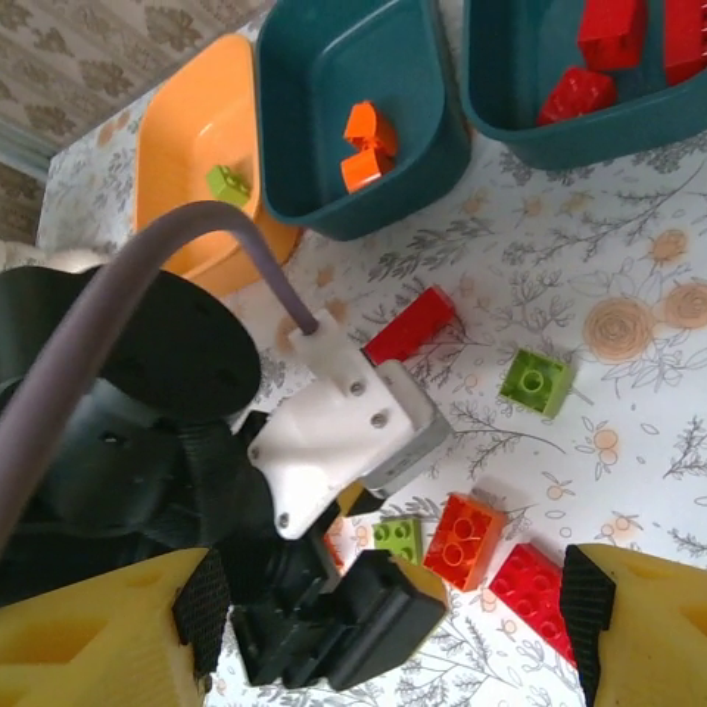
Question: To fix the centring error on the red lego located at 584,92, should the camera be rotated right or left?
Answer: right

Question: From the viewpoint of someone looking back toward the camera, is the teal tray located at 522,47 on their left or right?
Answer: left

